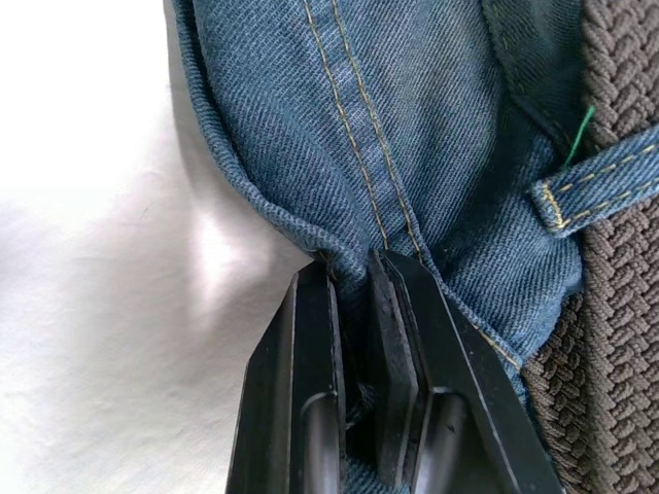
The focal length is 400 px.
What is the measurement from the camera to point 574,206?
0.278ft

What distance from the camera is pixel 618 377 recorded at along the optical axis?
0.086 metres

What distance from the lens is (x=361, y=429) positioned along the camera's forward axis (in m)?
0.077

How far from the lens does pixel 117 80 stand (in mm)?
97

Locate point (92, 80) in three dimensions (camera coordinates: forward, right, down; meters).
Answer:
(0.096, -0.057, -0.039)

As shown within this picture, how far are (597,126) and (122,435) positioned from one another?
0.425 ft

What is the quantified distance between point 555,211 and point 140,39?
0.104 meters

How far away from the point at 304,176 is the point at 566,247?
0.060 metres

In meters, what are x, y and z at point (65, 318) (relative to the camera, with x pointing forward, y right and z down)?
(0.095, -0.063, 0.018)

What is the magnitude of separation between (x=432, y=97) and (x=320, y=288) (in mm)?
62

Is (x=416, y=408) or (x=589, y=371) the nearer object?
(x=416, y=408)

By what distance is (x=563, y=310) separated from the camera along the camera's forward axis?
0.094 m

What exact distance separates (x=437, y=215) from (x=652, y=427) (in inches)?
2.52

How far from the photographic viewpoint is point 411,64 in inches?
4.03

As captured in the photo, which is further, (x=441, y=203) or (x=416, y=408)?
(x=441, y=203)

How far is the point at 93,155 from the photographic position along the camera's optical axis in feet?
0.316

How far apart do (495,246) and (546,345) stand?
0.027 m

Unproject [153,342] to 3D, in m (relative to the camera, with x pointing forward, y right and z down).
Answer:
(0.099, -0.043, 0.024)

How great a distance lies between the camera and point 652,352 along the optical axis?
85 mm

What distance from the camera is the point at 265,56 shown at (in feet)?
0.293

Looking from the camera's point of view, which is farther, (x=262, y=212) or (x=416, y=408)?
(x=262, y=212)
